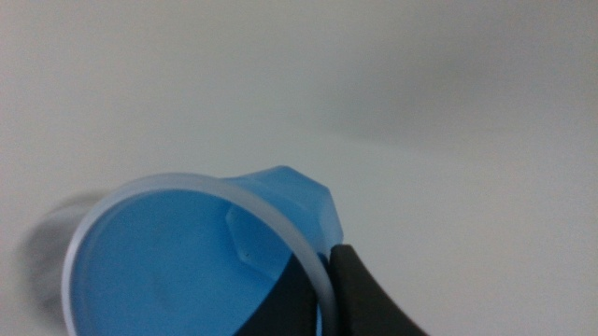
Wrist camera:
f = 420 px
1. Range to the spot at pixel (127, 43)?
24.9 cm.
2. Tell me how far it is between the cup at pixel (188, 272) and the spot at pixel (75, 198).
13.3 cm.
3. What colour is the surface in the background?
Pale grey
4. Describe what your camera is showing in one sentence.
A blurry close view of a round-rimmed blue object, possibly a cup, with a dark part beside it, over a plain pale grey surface with soft shadows.
5. Find out if the spot at pixel (110, 165) is farther than 20 cm from the camera
Yes.
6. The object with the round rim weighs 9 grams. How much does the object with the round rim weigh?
It weighs 9 grams.
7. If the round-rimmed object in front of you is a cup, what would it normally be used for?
A cup is normally used for holding drinks.
8. camera to the cup at pixel (188, 272) distance pls
16.1 cm.
